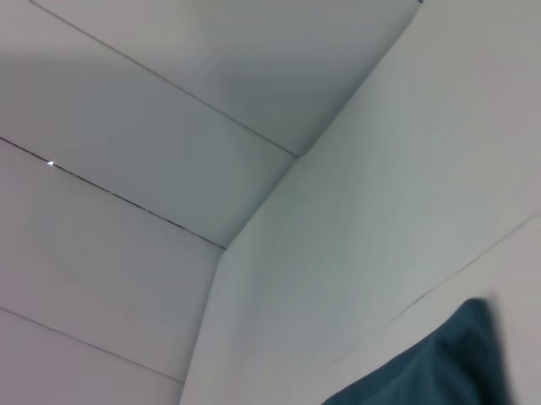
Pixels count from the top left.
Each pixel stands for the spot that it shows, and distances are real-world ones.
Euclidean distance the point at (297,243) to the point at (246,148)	32.6cm
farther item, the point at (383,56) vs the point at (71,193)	the point at (71,193)
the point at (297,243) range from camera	87.0cm
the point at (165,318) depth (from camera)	115.2cm
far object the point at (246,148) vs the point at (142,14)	the point at (246,148)
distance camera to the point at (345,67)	97.9cm
